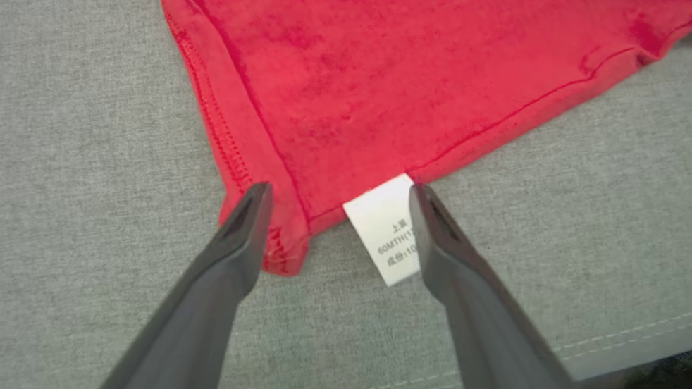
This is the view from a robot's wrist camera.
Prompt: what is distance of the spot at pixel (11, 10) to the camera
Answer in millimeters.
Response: 143

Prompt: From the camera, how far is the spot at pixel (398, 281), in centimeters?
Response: 13

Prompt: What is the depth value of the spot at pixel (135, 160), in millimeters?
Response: 133

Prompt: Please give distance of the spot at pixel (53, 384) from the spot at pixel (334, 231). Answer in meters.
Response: 0.12

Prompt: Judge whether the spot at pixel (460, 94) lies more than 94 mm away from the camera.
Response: yes

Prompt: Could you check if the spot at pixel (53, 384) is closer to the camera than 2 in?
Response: no

